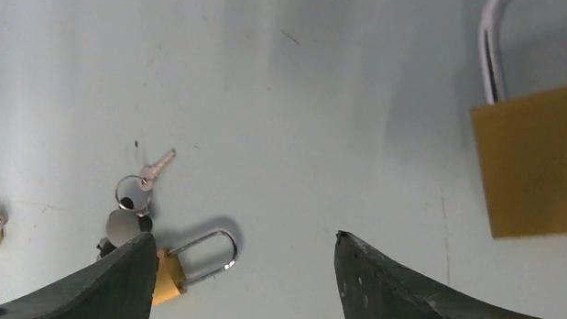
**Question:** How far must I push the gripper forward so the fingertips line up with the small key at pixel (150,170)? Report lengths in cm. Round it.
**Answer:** Along where the gripper points, the separation between its tips and the small key at pixel (150,170) is 9 cm.

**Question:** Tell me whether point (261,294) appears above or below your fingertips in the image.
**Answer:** In the image, point (261,294) is below the fingertips.

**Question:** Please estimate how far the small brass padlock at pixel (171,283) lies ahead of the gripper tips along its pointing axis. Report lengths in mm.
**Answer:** Along where the gripper points, the separation between its tips and the small brass padlock at pixel (171,283) is 25 mm.

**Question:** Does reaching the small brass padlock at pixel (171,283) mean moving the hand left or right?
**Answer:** The small brass padlock at pixel (171,283) lies to the gripper's left.

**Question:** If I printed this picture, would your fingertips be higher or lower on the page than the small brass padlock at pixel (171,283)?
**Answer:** In the picture, the fingertips appear higher than the small brass padlock at pixel (171,283).

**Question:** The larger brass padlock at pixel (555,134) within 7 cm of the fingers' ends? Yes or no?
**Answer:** No

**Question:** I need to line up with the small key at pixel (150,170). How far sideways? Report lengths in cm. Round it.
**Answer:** To be in line with the small key at pixel (150,170), the fingertips should slide 6 cm left.

